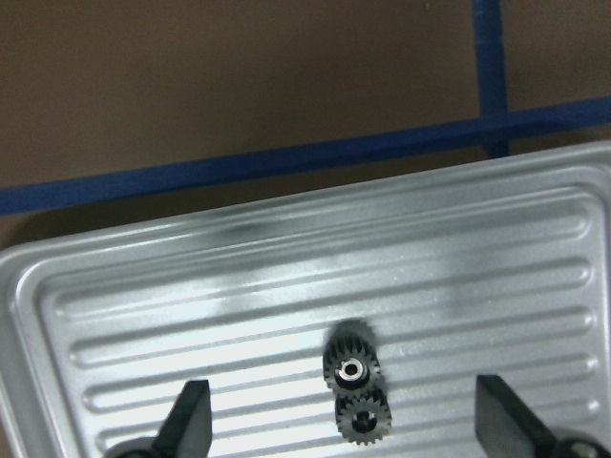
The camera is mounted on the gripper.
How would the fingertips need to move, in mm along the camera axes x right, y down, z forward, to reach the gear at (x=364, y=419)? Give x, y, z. (10, 17, 16)
